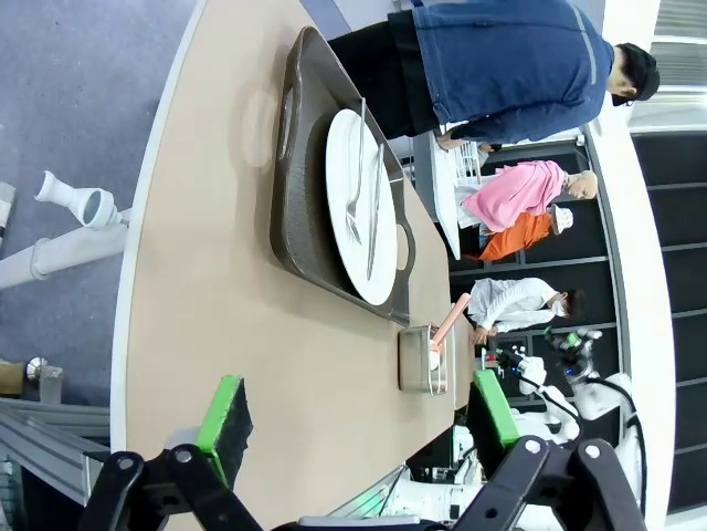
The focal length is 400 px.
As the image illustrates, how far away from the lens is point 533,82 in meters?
0.947

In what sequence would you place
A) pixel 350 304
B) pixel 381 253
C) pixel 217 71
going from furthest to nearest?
pixel 381 253, pixel 350 304, pixel 217 71

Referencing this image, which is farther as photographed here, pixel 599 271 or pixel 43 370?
pixel 599 271

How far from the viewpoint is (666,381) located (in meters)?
3.175

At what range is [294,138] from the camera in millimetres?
366

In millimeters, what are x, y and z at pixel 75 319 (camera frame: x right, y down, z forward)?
(-773, 132, 928)

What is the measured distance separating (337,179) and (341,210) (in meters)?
0.037

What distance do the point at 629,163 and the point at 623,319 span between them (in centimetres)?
169.4

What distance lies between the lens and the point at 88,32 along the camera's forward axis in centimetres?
93.5

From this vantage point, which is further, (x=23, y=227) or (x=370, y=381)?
(x=23, y=227)

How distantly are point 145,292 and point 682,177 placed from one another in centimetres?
496.0

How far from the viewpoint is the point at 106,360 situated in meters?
1.007

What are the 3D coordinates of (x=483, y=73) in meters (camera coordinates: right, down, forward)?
(0.357, -0.542, 0.971)

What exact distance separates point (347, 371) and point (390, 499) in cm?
73.8

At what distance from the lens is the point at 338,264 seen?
17.87 inches

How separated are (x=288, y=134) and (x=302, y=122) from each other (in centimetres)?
5.2

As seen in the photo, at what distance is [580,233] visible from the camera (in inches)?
152.16

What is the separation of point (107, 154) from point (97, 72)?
286 mm

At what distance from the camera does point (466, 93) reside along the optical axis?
1.022 m

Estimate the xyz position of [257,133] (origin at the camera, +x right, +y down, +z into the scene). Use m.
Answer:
(-0.082, -0.120, 0.328)

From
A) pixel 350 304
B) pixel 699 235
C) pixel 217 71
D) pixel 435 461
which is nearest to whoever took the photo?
pixel 217 71

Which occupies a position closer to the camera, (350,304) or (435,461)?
(350,304)

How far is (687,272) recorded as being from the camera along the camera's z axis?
3.219 m
